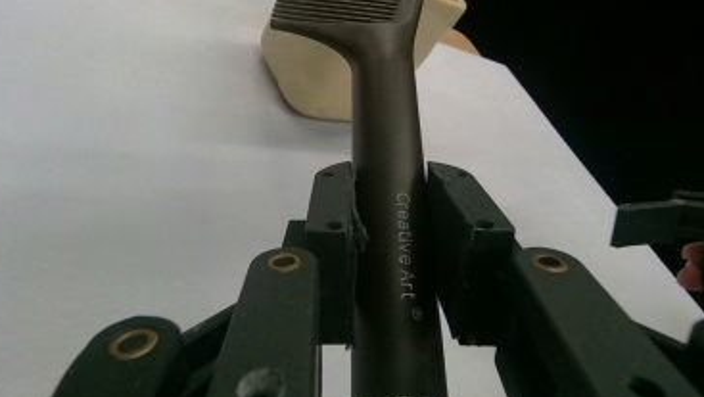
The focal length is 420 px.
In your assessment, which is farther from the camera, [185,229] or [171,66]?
[171,66]

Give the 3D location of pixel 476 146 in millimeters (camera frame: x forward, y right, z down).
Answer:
(415, 124, -52)

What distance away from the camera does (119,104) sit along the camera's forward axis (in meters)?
0.208

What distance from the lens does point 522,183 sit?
1.395ft

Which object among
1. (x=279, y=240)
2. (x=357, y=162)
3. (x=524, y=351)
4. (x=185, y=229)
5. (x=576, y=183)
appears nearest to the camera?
(x=524, y=351)

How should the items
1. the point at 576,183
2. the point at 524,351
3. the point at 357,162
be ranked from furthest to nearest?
1. the point at 576,183
2. the point at 357,162
3. the point at 524,351

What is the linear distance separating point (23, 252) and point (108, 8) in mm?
167

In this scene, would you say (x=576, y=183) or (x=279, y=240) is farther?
(x=576, y=183)

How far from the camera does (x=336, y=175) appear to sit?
0.307 ft

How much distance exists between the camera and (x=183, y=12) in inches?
11.05

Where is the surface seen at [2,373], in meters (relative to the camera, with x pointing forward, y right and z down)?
(0.126, -0.108, 0.054)

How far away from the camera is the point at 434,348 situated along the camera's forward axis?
7.9 centimetres

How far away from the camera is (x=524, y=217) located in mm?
385

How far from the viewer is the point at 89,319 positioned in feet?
0.482

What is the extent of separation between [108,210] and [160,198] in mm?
23

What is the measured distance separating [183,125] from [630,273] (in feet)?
1.487

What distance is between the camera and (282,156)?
0.831 ft

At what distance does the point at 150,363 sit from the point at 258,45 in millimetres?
295

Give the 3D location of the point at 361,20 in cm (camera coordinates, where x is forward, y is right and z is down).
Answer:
(11.9, 0.3, -5.1)

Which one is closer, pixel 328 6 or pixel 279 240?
pixel 328 6

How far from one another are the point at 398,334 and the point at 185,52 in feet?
0.801

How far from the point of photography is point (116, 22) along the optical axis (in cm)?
24.0

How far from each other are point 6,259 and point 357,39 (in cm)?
14.2
